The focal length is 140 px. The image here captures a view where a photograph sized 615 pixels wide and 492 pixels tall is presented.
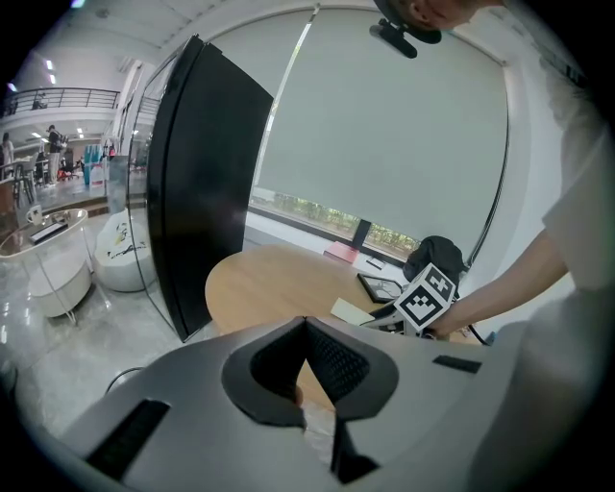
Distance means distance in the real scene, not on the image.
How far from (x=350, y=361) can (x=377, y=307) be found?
0.409 metres

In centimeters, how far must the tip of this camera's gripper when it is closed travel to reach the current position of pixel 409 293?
18.8

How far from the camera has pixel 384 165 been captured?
28.94 inches

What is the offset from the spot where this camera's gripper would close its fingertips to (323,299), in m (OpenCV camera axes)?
(0.045, 0.087, 0.267)

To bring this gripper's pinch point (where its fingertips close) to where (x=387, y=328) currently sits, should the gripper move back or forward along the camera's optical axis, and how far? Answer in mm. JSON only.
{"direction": "forward", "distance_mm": 135}

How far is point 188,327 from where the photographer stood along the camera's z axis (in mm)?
477

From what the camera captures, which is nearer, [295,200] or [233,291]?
[233,291]

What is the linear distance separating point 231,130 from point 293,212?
829 mm

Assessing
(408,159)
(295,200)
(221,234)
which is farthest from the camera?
(295,200)

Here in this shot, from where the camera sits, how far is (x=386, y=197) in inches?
31.18

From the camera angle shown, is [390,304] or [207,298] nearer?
[207,298]

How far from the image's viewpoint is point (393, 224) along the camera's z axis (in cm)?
82.8

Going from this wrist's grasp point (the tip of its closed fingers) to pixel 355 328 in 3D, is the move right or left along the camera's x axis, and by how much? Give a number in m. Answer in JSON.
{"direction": "right", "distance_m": 0.026}

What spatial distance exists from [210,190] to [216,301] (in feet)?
1.105

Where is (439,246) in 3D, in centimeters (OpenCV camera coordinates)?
(82.4, -0.6, 69.2)

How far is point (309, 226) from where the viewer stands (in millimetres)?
1095

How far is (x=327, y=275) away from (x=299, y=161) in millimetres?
774

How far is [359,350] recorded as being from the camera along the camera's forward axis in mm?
60

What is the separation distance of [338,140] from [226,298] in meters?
0.985

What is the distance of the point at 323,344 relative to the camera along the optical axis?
82 mm

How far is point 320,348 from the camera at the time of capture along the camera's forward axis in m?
0.084

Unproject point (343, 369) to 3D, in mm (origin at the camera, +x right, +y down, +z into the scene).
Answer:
(22, 67, 65)

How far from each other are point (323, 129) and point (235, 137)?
644 mm

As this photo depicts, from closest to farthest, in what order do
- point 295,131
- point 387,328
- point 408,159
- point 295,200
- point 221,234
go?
1. point 387,328
2. point 221,234
3. point 408,159
4. point 295,131
5. point 295,200

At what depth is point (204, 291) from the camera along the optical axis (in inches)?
20.39

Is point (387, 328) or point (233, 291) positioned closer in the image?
point (387, 328)

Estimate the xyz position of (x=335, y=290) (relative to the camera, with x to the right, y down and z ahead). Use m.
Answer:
(0.098, 0.132, 0.427)
